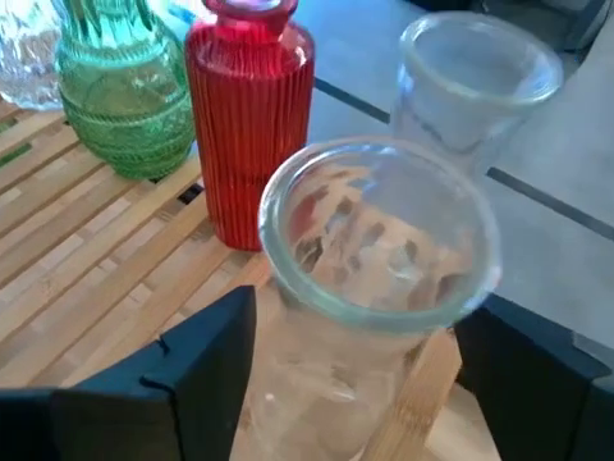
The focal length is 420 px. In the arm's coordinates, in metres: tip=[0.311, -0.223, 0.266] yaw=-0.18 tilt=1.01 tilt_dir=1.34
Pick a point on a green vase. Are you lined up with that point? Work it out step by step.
Green vase: pixel (119, 53)
Spot straight below the gripper: (356, 301)
Gap right in the image ~ -0.102 m
Gap up in the image ~ 0.133 m
Image right, in the arm's axes = (cos(yaw), sin(yaw)) = (cos(-0.18), sin(-0.18)) = (0.984, -0.179)
Image up, in the arm's axes = (-sin(yaw), cos(yaw)) = (0.179, 0.984)
Move = gap right * image right + gap up * image up = -0.102 * (0.984, -0.179) + 0.133 * (0.179, 0.984) = (-0.077, 0.149) m
Goal = tip + move = (0.311, -0.223) + (-0.077, 0.149) = (0.234, -0.074) m
Distance to move = sqrt((-0.077)**2 + 0.149**2) = 0.168 m
Lined up (within 0.02 m)? 0.168 >= 0.02, so no
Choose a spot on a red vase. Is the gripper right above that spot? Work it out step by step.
Red vase: pixel (250, 50)
Spot straight below the gripper: (356, 301)
Gap right in the image ~ -0.036 m
Gap up in the image ~ 0.091 m
Image right, in the arm's axes = (cos(yaw), sin(yaw)) = (cos(-0.18), sin(-0.18)) = (0.984, -0.179)
Image up, in the arm's axes = (-sin(yaw), cos(yaw)) = (0.179, 0.984)
Move = gap right * image right + gap up * image up = -0.036 * (0.984, -0.179) + 0.091 * (0.179, 0.984) = (-0.019, 0.096) m
Goal = tip + move = (0.311, -0.223) + (-0.019, 0.096) = (0.292, -0.127) m
Distance to move = sqrt((-0.019)**2 + 0.096**2) = 0.098 m
Lined up (within 0.02 m)? 0.098 >= 0.02, so no
